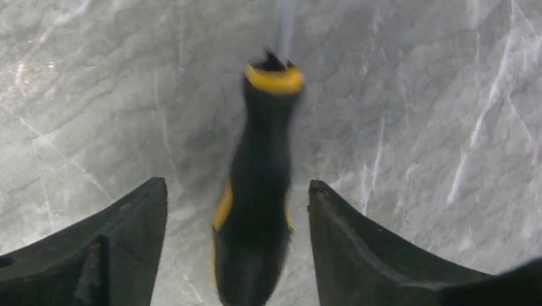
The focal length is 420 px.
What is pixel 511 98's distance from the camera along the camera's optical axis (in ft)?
0.648

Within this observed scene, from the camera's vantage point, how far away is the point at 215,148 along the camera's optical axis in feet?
0.556

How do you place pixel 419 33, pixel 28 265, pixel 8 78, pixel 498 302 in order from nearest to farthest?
pixel 498 302 → pixel 28 265 → pixel 8 78 → pixel 419 33

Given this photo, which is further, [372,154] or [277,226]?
[372,154]

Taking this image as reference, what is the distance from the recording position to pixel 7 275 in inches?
2.46

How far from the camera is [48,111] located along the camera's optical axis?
15.0 centimetres

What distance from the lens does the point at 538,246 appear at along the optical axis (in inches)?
8.99

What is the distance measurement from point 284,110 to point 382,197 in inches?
2.58

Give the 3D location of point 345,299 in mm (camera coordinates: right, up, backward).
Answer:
(15, -29, -84)

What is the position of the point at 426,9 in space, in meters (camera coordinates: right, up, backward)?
(0.065, 0.060, -0.175)

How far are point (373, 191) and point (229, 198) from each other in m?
0.067

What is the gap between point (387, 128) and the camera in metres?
0.186

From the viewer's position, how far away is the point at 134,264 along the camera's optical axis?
0.337ft

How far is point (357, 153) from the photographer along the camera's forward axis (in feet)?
0.610

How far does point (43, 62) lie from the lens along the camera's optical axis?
14.5 cm

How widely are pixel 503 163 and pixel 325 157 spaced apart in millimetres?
92

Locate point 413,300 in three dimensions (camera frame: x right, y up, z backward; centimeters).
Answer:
(1.6, -1.7, -5.0)

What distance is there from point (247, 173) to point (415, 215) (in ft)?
0.289

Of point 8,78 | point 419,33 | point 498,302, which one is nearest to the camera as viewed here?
point 498,302

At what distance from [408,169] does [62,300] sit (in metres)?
0.161

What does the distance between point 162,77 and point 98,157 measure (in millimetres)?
40

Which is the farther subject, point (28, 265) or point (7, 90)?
point (7, 90)

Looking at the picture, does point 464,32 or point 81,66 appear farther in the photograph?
point 464,32
